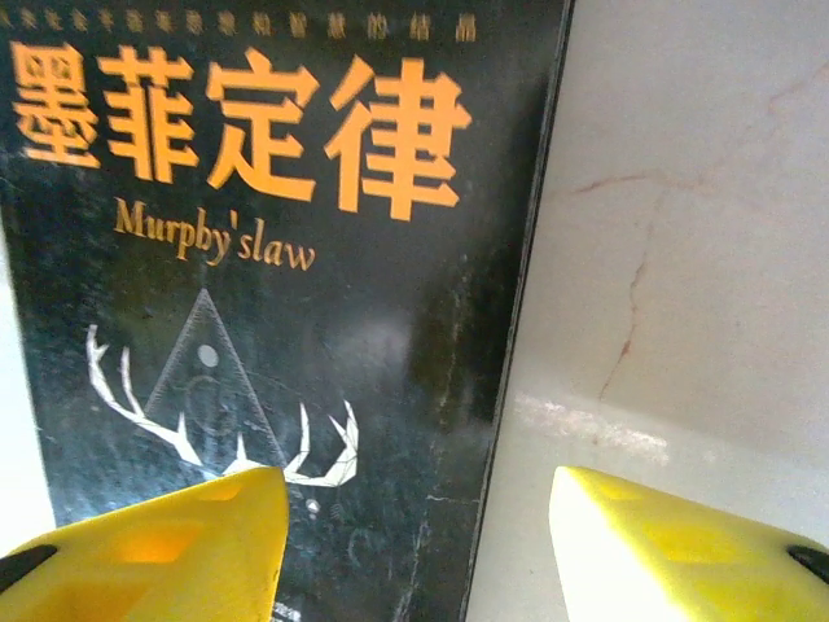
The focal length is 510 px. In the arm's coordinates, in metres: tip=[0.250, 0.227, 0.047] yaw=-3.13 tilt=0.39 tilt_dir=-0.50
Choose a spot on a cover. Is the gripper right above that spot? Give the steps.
Cover: at (268, 201)
Where the gripper would land: (446, 446)
Error right in the picture ≈ -0.040 m
Error up in the picture ≈ 0.050 m
Picture right, in the arm's axes = (cos(yaw), sin(yaw)) = (cos(-3.13), sin(-3.13)) = (-1.000, -0.012)
Picture up, in the arm's axes = (-sin(yaw), cos(yaw)) = (0.012, -1.000)
Move = error right · picture right + error up · picture up = -0.040 · (-1.000, -0.012) + 0.050 · (0.012, -1.000) = (0.041, -0.050) m
Target = tip + move = (0.250, 0.227) + (0.041, -0.050) = (0.291, 0.177) m
Length of the move = √(0.041² + (-0.050)²) = 0.065 m
Lined up (within 0.02 m)? 0.065 ≥ 0.02, so no
